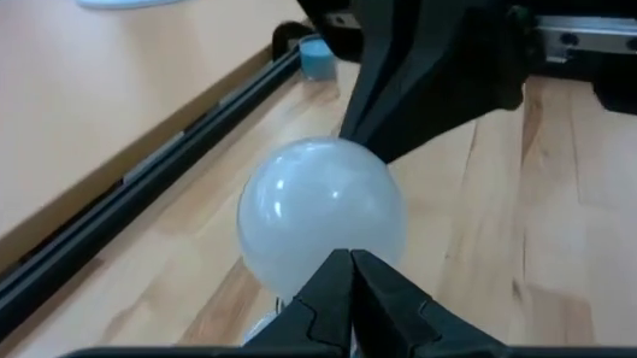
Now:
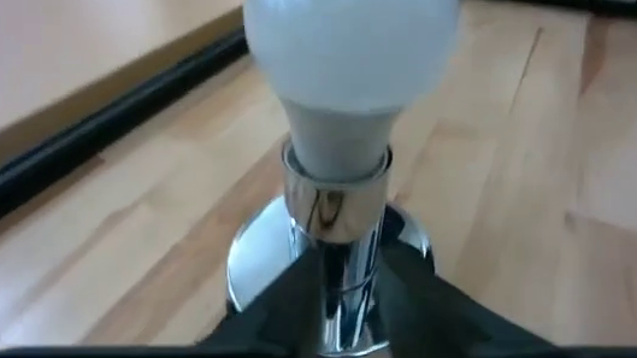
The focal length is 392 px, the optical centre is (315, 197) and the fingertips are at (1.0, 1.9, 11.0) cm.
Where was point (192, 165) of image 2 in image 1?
[183, 260]
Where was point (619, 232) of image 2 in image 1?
[558, 298]
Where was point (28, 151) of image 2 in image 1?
[39, 258]
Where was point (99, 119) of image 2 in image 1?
[99, 219]
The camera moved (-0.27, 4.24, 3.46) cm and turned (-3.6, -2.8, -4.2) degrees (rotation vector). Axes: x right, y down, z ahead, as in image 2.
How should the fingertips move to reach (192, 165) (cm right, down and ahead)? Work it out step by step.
Match in image 1: (183, 260)
Lens distortion: small
Corrected for the turn = (183, 260) rotated by (3.6, 2.8, 4.2) degrees = (202, 225)
Shift in y = 225 - 165 = 60 px
Pixels from centre = 225 - 197 = 28 px
Depth = (focal length * move down - pixels from centre * move ahead) / shift = (392 * 4.24 - 28 * 3.46) / 60 = (1662.08 - 96.88) / 60 = 1565.2 / 60 = 26.1 cm
Right of the camera = (x - centre x) * depth / focal length = (192 - 315) * 26.1 / 392 = -8.2 cm
Down from the camera = (y - centre y) * depth / focal length = (165 - 197) * 26.1 / 392 = -2.1 cm
Offset = (right, down, depth) - fingertips = (-8.2, -2.1, 26.1) - (1.0, 1.9, 11.0) = (-9.2, -4.0, 15.1) cm
Would the fingertips close on that exact spot? no
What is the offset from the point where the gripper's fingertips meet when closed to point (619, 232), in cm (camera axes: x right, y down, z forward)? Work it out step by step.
Match in image 1: (558, 298)
Lens distortion: small
Corrected for the turn = (558, 298) rotated by (3.6, 2.8, 4.2) degrees = (574, 293)
Shift in y = 293 - 232 = 61 px
Pixels from centre = 293 - 197 = 96 px
Depth = (focal length * move down - pixels from centre * move ahead) / shift = (392 * 4.24 - 96 * 3.46) / 61 = (1662.08 - 332.16) / 61 = 1329.92 / 61 = 21.8 cm
Right of the camera ~ 17.2 cm
Down from the camera ~ 1.9 cm
Offset = (right, down, depth) - fingertips = (17.2, 1.9, 21.8) - (1.0, 1.9, 11.0) = (16.2, 0.0, 10.8) cm
Would the fingertips close on that exact spot? no
